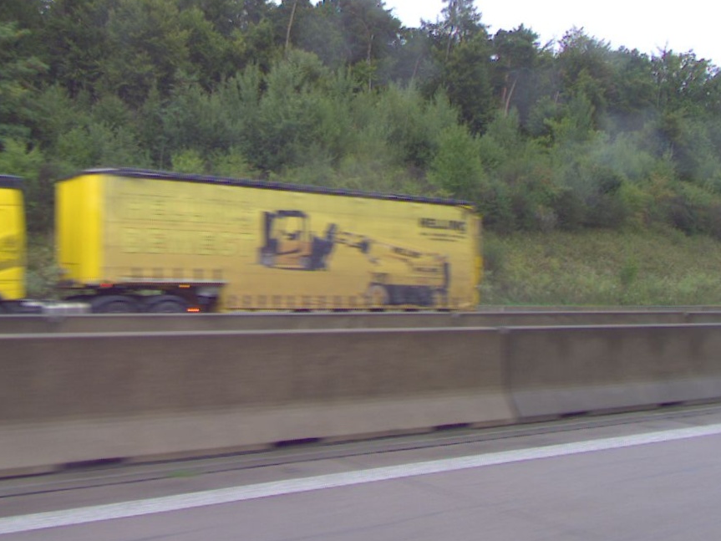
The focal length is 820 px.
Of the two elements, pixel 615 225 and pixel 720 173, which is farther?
pixel 720 173

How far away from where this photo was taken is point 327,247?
22.9m

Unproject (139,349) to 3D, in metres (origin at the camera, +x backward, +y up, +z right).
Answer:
(-6.61, -0.63, -1.82)

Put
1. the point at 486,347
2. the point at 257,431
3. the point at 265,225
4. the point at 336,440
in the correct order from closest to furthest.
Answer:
1. the point at 257,431
2. the point at 336,440
3. the point at 486,347
4. the point at 265,225

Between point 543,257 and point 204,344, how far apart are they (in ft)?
152

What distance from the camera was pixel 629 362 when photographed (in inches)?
439

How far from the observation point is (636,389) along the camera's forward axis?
36.7 feet

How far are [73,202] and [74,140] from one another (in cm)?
2802

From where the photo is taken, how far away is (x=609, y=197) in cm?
6521

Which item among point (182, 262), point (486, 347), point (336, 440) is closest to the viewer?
point (336, 440)

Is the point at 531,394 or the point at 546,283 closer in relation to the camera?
the point at 531,394

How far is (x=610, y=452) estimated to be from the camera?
7.88 meters

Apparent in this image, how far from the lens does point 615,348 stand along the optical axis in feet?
36.4

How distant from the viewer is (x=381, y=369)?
8.43m

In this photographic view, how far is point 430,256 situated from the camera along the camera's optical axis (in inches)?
1007

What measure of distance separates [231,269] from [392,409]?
42.4 ft

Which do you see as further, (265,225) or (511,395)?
(265,225)

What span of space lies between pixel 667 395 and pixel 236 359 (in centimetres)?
670

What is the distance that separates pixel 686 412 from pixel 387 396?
13.1ft

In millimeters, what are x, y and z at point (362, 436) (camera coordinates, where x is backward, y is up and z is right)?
(-7937, -1506, 1)

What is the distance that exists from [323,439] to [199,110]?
49.5m

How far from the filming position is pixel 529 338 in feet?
33.1

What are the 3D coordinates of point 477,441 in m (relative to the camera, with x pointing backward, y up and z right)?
(-7.88, -1.50, 1.04)
